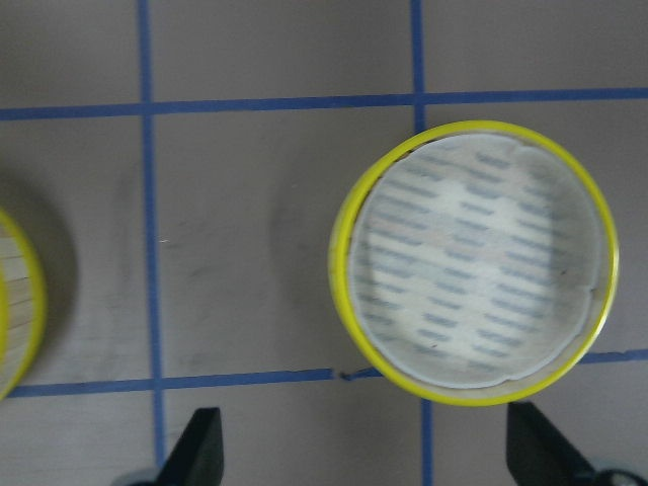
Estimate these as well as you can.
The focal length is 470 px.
* **distance from camera to pixel (34,343):** 0.392 m.
* **pixel (592,138) depth (from camera):** 0.420 m.
* **pixel (580,139) z distance from camera:** 0.420 m.
* **spatial distance pixel (580,139) to pixel (274,150):** 0.274 m.
* **pixel (316,134) depth (from camera):** 0.407 m.
* **camera range to pixel (274,150):** 0.405 m.
* **measured distance pixel (592,138) to pixel (91,377):** 0.491 m.
* **depth reading for pixel (91,377):** 0.405 m.
